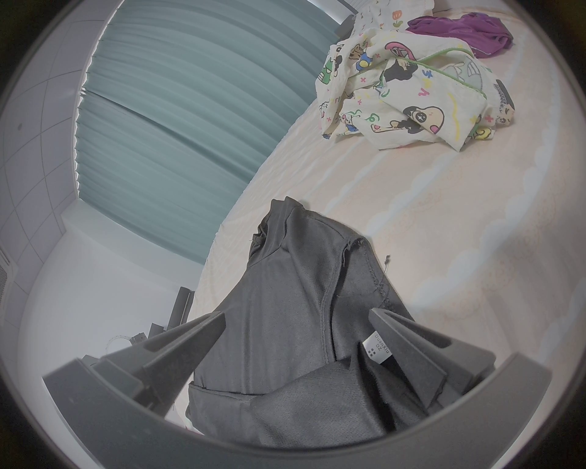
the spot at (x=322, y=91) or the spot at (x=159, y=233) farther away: spot at (x=159, y=233)
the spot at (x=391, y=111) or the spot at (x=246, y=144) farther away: spot at (x=246, y=144)
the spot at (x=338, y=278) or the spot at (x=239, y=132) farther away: spot at (x=239, y=132)
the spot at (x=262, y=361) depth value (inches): 6.7
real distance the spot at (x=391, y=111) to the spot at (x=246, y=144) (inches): 55.9
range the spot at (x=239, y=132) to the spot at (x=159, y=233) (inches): 70.4
